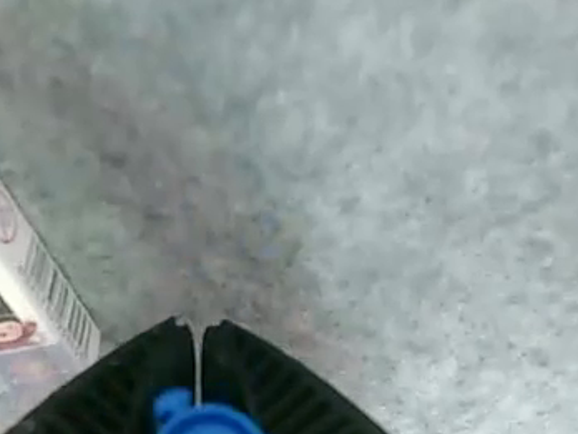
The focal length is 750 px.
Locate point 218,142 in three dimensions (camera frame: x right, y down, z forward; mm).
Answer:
(-12, -12, 123)

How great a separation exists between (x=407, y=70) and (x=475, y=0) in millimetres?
14

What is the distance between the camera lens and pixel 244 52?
4.42 inches

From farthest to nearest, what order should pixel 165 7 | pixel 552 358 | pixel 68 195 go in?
pixel 552 358, pixel 68 195, pixel 165 7

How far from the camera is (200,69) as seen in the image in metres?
0.114

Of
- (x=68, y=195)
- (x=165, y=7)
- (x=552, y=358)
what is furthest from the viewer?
(x=552, y=358)

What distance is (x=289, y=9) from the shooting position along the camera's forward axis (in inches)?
4.24

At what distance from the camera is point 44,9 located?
0.106 m

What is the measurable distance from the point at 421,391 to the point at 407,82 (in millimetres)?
84

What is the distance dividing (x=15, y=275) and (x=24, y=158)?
0.071ft

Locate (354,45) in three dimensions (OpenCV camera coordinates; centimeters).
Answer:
(1.0, -2.5, 11.2)

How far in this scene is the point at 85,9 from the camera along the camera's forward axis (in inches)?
4.19

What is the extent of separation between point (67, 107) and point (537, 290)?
95 millimetres

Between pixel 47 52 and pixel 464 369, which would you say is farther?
pixel 464 369

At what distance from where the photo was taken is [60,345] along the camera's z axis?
0.491 feet

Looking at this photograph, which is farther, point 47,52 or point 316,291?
point 316,291

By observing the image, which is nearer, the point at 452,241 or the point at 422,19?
the point at 422,19

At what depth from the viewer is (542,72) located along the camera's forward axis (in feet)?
0.383

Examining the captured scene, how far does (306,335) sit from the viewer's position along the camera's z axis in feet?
0.521

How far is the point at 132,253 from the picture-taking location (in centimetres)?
14.1

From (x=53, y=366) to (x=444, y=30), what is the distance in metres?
0.103

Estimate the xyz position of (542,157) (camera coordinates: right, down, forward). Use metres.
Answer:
(0.042, -0.010, 0.128)

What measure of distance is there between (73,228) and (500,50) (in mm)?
78
